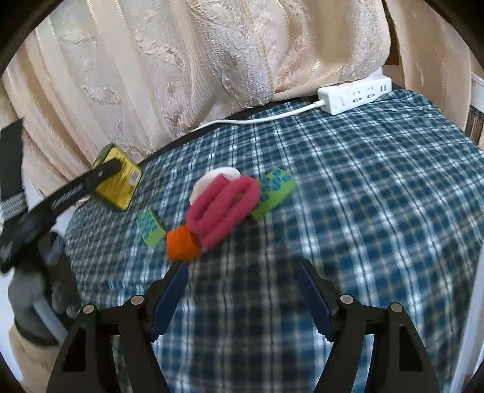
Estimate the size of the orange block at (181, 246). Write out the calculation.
Physical span ≈ 3.7 cm
Endpoints: (175, 228), (187, 261)
Span in the image = sqrt((187 - 175)^2 + (261 - 228)^2) = 35 px
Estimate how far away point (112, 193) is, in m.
0.18
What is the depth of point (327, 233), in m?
0.15
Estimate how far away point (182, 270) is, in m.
0.10
